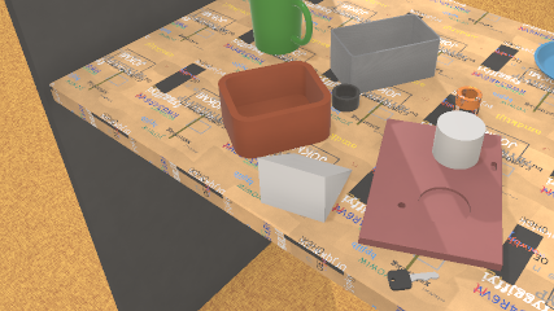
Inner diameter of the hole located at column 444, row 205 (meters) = 0.05 m
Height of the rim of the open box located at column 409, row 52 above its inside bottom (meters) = 0.06 m
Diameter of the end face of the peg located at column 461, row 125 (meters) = 0.05 m
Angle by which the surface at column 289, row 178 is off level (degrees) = 90°
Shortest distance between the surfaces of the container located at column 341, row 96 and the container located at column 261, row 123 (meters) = 0.02 m
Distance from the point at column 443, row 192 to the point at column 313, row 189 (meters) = 0.15 m
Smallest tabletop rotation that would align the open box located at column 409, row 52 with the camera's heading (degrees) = 74°
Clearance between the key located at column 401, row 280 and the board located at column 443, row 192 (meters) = 0.02 m
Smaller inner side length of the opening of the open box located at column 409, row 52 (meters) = 0.07 m
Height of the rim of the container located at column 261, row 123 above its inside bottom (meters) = 0.05 m
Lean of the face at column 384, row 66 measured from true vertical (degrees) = 0°
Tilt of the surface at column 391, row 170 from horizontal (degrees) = 0°
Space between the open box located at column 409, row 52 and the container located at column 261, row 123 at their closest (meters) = 0.05 m
